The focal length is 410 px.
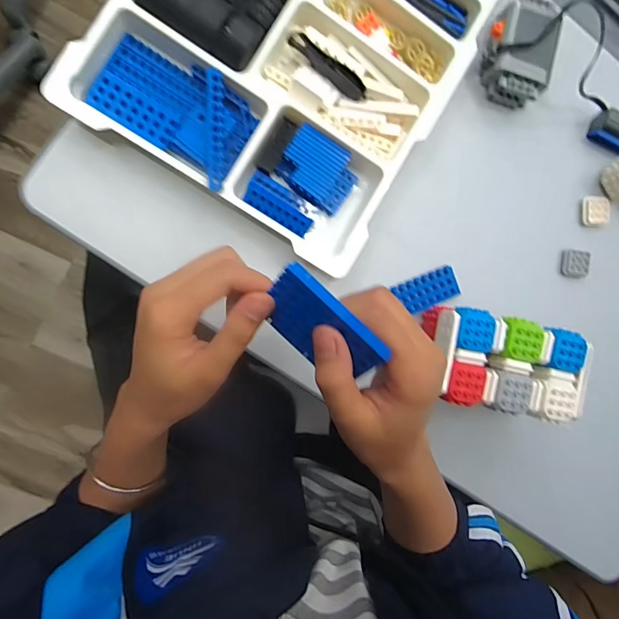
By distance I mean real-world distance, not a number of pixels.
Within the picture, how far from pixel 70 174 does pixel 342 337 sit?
0.274 m

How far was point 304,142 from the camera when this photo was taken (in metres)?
0.346

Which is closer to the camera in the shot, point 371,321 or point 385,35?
point 371,321

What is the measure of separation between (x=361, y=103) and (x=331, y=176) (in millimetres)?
68

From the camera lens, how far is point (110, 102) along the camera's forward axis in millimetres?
322

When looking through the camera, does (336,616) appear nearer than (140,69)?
Yes

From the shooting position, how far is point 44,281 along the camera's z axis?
0.888 meters

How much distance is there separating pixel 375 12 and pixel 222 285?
29.8cm

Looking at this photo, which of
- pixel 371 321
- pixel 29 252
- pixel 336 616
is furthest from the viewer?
pixel 29 252

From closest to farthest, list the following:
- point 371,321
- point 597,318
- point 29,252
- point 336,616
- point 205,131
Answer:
point 371,321
point 336,616
point 205,131
point 597,318
point 29,252

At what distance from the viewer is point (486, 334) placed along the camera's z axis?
319 millimetres

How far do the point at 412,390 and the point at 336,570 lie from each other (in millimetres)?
198

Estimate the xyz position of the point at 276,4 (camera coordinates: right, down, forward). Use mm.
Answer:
(-27, -247, 332)

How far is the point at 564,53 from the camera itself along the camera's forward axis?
0.376 metres

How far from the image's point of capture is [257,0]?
32.9 centimetres

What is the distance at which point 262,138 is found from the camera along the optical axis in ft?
1.091

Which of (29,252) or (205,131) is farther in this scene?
(29,252)

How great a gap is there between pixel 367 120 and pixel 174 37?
16.6cm

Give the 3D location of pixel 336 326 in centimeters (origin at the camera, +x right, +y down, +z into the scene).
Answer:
(1.4, 0.9, 21.1)

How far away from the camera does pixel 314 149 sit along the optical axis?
13.72 inches

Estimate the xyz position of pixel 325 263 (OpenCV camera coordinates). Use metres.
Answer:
(0.014, -0.039, 0.349)

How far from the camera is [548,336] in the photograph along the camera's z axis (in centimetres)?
32.9

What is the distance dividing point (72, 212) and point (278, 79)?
20.4cm
